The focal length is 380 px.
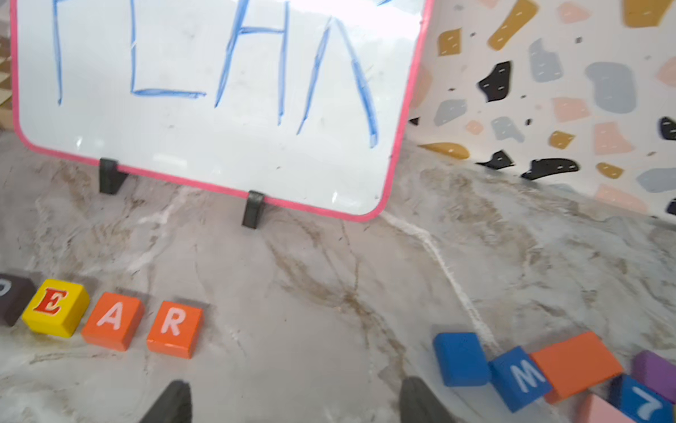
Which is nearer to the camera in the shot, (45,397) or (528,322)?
(45,397)

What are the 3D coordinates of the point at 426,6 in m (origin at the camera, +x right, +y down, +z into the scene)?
(0.066, -0.146, 0.290)

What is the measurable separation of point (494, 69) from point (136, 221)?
1.251 feet

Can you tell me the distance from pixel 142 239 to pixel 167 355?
4.00 inches

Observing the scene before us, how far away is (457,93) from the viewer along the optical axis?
17.12 inches

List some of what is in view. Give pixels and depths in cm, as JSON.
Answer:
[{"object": "whiteboard", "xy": [220, 20], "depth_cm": 29.4}, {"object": "block", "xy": [112, 322], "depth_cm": 25.4}]

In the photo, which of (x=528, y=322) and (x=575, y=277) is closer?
(x=528, y=322)

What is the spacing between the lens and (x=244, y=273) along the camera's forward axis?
12.23 inches

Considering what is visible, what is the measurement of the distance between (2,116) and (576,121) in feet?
1.962

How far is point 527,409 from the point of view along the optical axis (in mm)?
284

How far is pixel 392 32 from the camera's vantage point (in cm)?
29.6

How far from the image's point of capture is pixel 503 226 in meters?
0.393

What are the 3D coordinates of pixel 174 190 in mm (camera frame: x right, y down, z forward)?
(-160, -20, 354)

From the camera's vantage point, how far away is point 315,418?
0.255 m

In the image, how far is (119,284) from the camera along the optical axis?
11.31 inches

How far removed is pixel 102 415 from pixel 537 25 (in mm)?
460

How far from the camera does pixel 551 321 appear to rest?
334 millimetres

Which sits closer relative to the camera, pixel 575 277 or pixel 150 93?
pixel 150 93
